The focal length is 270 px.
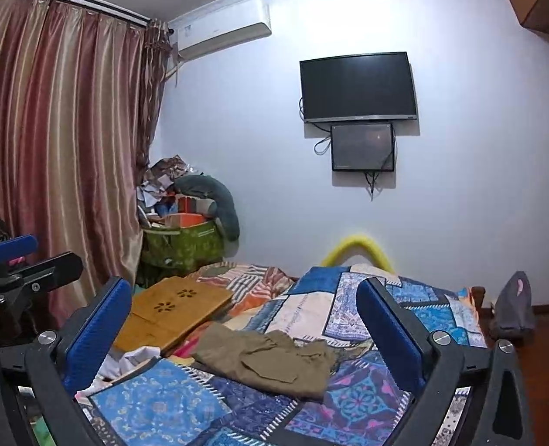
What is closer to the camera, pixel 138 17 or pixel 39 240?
pixel 39 240

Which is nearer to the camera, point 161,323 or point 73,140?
point 161,323

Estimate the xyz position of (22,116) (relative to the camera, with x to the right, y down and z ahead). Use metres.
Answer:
(-1.499, -0.625, 0.981)

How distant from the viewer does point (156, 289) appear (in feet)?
3.37

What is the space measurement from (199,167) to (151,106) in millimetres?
718

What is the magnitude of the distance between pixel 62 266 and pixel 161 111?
2510 mm

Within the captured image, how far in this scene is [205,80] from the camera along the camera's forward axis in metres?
1.96

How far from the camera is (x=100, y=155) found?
1564 mm

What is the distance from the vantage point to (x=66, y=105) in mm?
1266

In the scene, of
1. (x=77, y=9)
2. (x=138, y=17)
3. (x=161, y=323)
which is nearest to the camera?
(x=161, y=323)

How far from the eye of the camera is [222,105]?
6.358ft

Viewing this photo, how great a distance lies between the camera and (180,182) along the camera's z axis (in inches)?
77.64

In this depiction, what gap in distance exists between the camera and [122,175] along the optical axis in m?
1.73

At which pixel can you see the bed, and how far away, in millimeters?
(250, 419), 364 millimeters

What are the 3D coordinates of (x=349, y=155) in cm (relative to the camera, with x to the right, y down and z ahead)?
(46.2, -40.2, 156.2)

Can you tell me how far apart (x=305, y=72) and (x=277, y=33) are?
1.484 feet

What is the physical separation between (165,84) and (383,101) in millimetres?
1912

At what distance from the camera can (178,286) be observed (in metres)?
1.07
